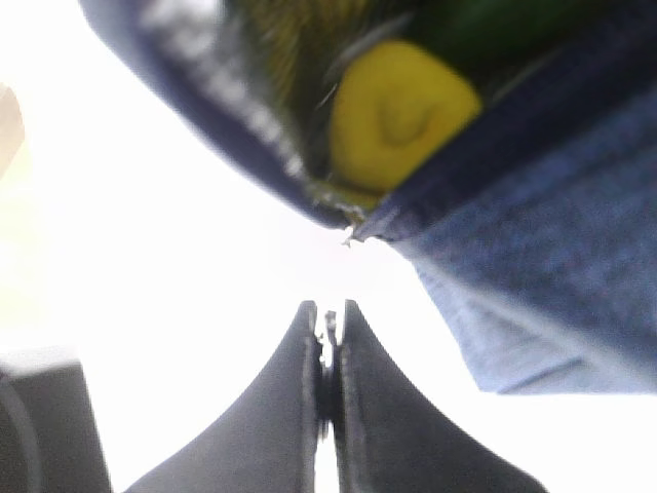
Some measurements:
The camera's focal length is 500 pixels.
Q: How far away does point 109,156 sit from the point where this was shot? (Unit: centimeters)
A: 23.8 cm
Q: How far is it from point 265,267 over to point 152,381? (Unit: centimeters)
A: 6.0 cm
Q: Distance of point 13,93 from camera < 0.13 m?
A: No
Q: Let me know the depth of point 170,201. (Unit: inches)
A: 8.7 in
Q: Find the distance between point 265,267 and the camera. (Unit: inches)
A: 7.9 in
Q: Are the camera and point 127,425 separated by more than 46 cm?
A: No
